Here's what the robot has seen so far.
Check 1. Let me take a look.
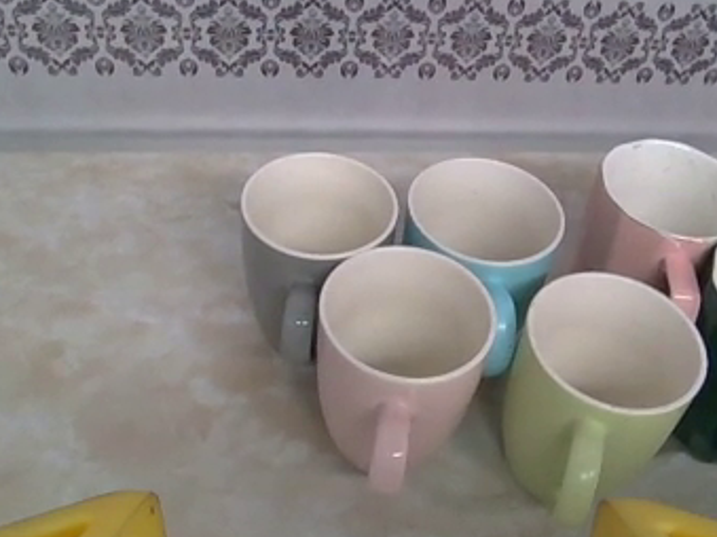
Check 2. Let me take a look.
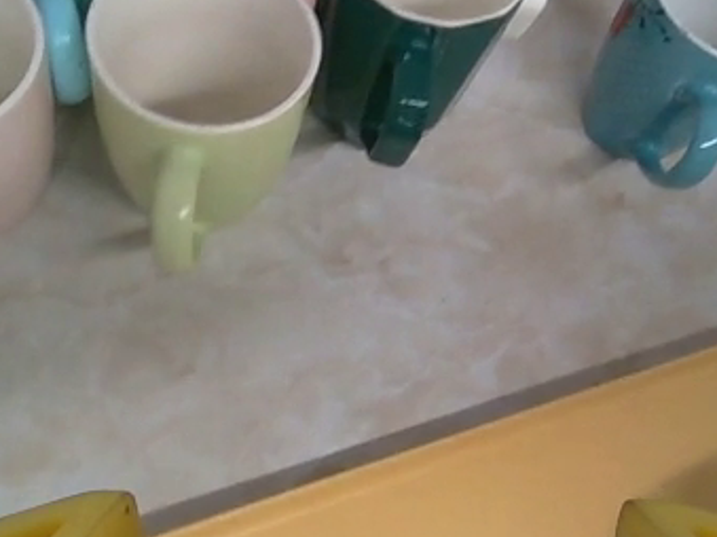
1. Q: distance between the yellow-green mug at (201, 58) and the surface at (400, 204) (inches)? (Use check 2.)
Approximately 4.7 inches.
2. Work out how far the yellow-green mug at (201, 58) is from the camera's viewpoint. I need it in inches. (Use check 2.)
Approximately 13.1 inches.
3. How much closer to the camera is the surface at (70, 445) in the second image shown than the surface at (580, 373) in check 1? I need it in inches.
3.6 inches.
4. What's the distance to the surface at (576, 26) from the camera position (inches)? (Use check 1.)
Approximately 24.4 inches.
